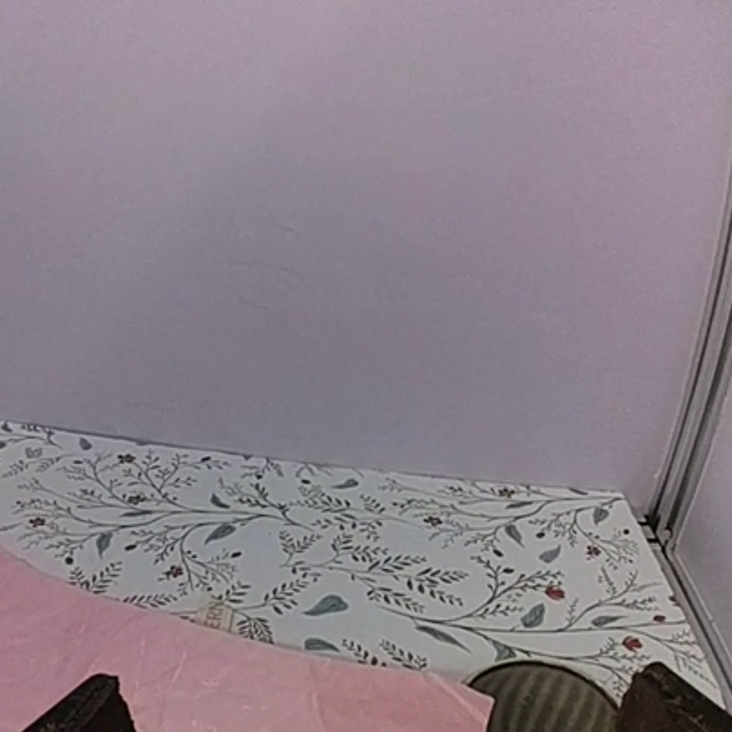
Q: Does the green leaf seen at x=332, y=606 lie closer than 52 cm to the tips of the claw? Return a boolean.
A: True
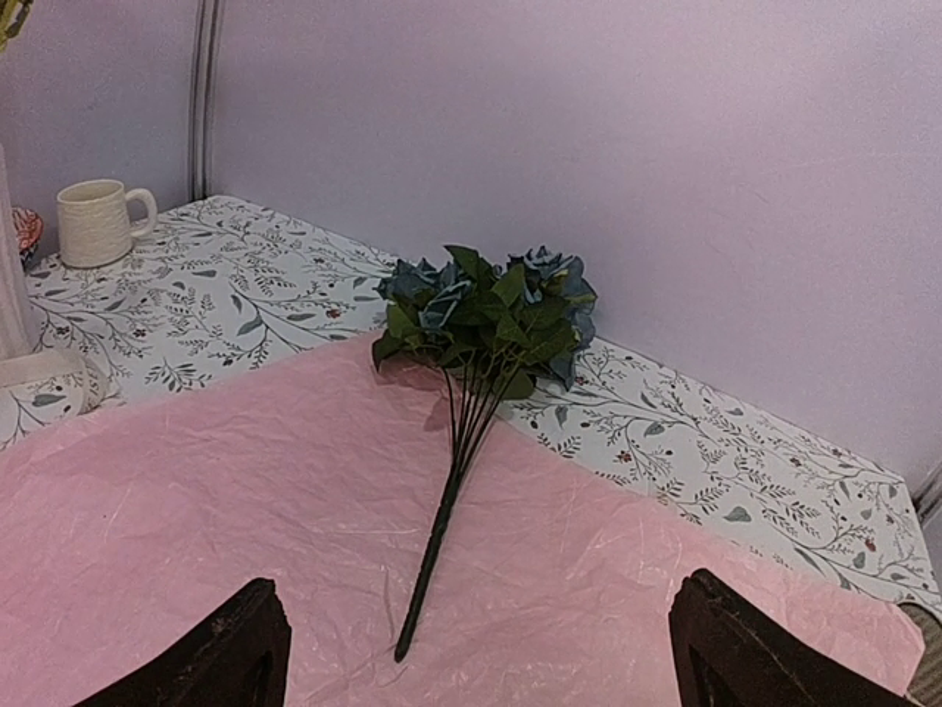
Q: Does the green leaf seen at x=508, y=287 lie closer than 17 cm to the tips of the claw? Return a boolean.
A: False
